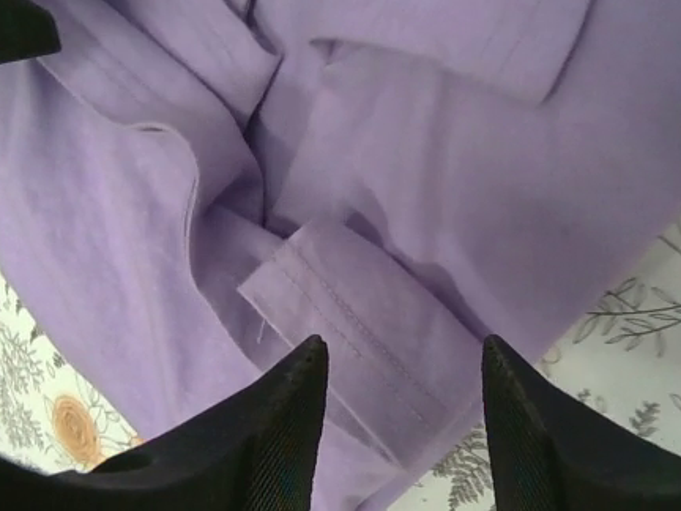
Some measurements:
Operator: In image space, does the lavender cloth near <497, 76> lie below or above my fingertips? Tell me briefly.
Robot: In the image, the lavender cloth near <497, 76> is above the fingertips.
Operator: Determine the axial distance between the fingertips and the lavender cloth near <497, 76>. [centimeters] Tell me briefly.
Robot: About 6.0cm along the axis.
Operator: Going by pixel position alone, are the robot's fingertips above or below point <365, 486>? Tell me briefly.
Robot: In the photo, the robot's fingertips are above point <365, 486>.
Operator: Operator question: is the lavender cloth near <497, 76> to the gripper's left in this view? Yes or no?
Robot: no
